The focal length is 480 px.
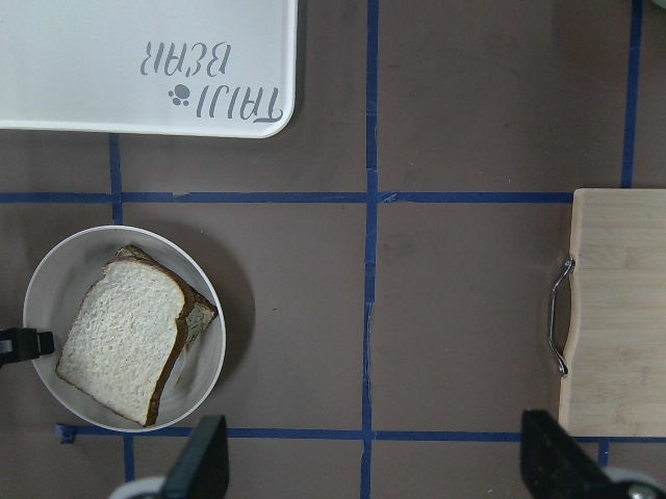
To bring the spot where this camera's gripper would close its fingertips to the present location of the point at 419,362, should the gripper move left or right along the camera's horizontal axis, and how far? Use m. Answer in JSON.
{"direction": "right", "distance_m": 0.069}

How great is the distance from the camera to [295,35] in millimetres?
436

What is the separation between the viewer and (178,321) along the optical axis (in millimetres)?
448

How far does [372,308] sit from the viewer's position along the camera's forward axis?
470mm

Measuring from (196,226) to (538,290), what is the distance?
1.100 feet

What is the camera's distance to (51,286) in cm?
46.3

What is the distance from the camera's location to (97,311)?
0.455m

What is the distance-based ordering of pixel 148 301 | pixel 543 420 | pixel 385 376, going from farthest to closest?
pixel 385 376
pixel 148 301
pixel 543 420

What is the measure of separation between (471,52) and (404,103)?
2.99 inches

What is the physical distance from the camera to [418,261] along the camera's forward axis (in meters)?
0.463

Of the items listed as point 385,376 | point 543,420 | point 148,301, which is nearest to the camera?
point 543,420

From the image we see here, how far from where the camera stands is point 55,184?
0.463 meters

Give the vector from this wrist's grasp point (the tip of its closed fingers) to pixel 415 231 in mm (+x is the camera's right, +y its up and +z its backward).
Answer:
(62, 74, -300)

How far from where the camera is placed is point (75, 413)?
461 millimetres

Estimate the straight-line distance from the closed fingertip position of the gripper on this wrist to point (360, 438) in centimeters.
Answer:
35.4

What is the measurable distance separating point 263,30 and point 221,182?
145 millimetres

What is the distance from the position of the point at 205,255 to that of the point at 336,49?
0.230 m

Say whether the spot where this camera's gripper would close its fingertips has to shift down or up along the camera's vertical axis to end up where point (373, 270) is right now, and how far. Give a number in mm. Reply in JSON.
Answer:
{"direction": "up", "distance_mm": 36}

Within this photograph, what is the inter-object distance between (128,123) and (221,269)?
0.163 metres

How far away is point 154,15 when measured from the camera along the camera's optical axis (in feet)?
1.445

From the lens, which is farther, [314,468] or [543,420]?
[314,468]

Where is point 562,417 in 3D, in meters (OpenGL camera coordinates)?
(0.218, -0.168, -0.469)

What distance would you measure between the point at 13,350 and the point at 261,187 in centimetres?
24.2

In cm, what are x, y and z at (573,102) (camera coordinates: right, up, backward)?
(21.6, 13.3, -44.2)

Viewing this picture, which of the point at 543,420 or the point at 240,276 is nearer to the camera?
the point at 543,420

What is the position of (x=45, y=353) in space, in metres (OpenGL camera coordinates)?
(-0.261, -0.096, -0.425)

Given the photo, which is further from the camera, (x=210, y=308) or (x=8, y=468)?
(x=8, y=468)
